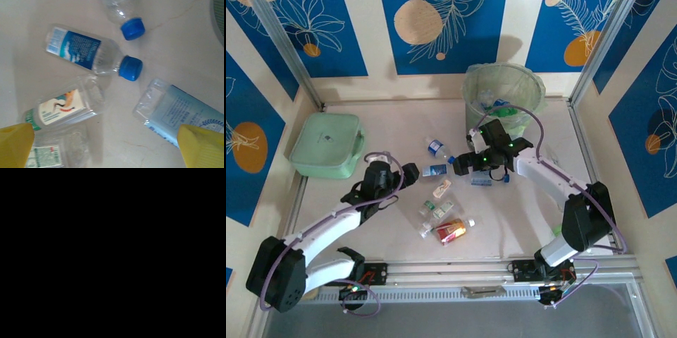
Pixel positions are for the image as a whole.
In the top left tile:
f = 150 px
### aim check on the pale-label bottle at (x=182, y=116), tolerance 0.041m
no

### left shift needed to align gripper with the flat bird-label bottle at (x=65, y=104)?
yes

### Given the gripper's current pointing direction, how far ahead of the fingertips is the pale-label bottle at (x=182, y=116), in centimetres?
4.6cm

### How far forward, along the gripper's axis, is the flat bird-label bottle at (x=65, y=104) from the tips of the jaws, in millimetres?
89mm

